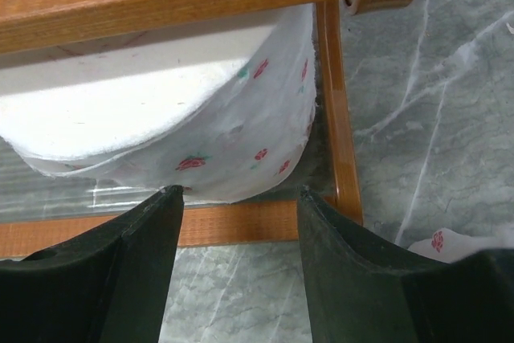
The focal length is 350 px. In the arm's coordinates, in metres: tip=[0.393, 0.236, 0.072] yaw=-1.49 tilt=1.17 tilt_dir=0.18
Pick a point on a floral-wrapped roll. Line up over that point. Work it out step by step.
Floral-wrapped roll: at (146, 118)
Spot straight below the gripper: (237, 192)
Offset right in the picture ~ -0.005 m
Offset up in the picture ~ 0.007 m
Picture right, in the arm's axes = (cos(yaw), sin(yaw)) = (cos(-1.49), sin(-1.49)) = (0.081, -0.997)
Picture up, in the arm's axes = (-sin(yaw), cos(yaw)) = (0.997, 0.081)
Move = offset right * picture right + offset up * picture up = -0.005 * (0.081, -0.997) + 0.007 * (0.997, 0.081) = (0.007, 0.006) m
Goal = tip + move = (0.393, 0.236) + (0.007, 0.006) = (0.400, 0.242) m
Length of the move = sqrt(0.007**2 + 0.006**2) = 0.009 m
Already lined up (within 0.02 m)? 0.009 < 0.02, so yes
